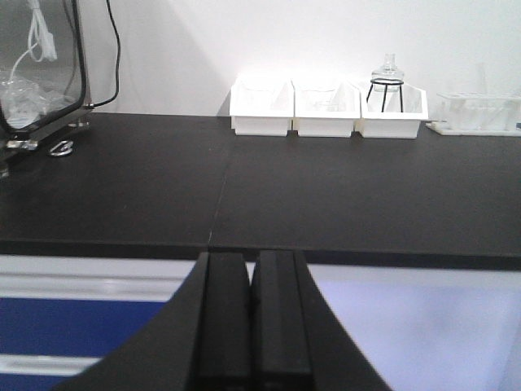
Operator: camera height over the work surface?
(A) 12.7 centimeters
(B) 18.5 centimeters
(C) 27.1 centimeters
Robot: (C)
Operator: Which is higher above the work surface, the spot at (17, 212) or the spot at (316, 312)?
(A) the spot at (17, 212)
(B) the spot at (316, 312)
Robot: (B)
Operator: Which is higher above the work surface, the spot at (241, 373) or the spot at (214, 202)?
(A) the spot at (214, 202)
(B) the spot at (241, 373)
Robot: (B)
